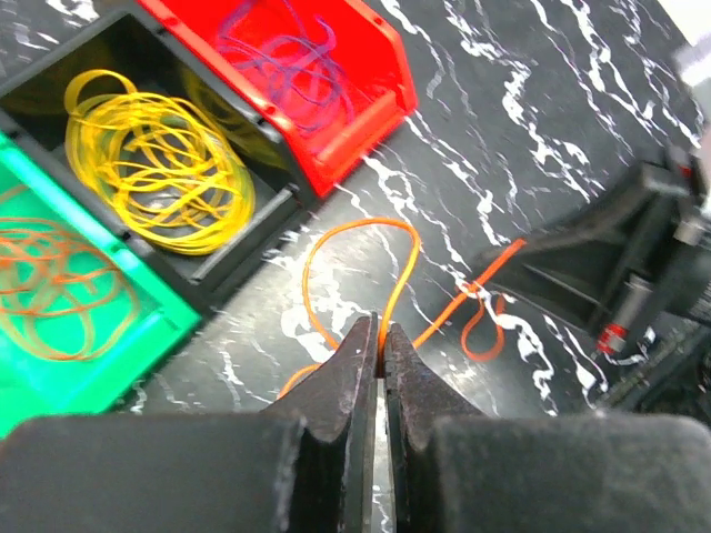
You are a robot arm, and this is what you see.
- camera-to-marbled table at (547, 100) distance: 0.461 m
- the spot at (282, 171) depth value: 0.351 m
- the spot at (634, 56) vs the spot at (591, 272) nearer: The spot at (591, 272)
- real distance the spot at (591, 272) to the marbled table at (547, 100): 0.265 m
